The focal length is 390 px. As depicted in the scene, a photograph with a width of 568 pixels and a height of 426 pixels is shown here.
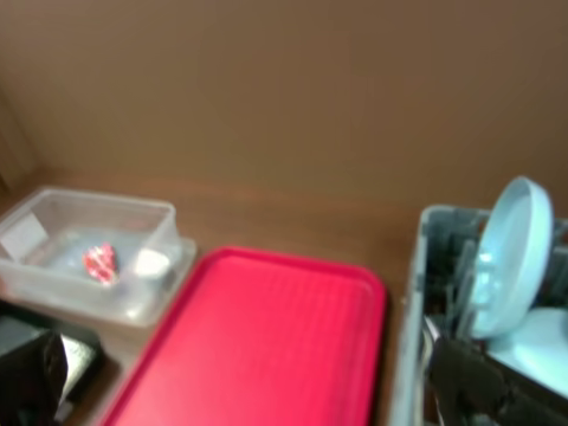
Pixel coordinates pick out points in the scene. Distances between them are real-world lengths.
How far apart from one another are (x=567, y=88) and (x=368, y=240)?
13.23 inches

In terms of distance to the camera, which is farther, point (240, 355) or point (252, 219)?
point (252, 219)

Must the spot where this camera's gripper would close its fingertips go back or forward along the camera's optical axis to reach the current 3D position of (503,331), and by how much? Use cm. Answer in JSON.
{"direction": "forward", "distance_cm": 30.3}

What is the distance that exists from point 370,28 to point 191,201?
0.47 metres

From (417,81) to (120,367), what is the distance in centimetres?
59.1

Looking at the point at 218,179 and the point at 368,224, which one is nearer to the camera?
the point at 368,224

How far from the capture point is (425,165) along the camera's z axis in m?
0.66

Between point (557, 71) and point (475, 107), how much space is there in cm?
9.8

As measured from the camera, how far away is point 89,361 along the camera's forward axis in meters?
0.49

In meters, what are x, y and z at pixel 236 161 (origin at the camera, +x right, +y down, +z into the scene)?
(-0.099, -0.105, 0.778)

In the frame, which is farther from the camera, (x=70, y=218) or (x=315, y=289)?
(x=70, y=218)

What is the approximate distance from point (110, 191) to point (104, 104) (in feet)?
0.65

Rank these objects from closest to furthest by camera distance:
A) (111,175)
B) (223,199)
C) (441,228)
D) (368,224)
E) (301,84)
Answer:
(441,228) < (301,84) < (368,224) < (223,199) < (111,175)

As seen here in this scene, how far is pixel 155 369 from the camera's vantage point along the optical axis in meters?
0.51

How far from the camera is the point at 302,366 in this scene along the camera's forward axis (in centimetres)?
49.4

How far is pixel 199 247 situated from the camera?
68.8 cm

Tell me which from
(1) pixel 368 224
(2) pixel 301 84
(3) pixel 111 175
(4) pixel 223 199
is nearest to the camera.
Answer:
(2) pixel 301 84

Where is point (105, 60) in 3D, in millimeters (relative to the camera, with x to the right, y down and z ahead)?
(-349, -299, 719)

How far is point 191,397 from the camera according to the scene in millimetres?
472

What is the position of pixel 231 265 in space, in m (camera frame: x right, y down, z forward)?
(-0.090, 0.089, 0.642)

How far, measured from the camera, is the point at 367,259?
0.63m

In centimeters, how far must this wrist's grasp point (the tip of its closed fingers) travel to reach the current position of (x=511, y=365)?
39.7

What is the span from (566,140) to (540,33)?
159mm

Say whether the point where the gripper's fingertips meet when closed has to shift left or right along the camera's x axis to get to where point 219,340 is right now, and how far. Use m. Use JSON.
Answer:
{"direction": "left", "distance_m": 0.082}

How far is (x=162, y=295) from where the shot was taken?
0.60 metres

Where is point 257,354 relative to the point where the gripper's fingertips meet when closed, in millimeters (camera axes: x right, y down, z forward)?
(-27, 154, 417)

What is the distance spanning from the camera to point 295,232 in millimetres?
696
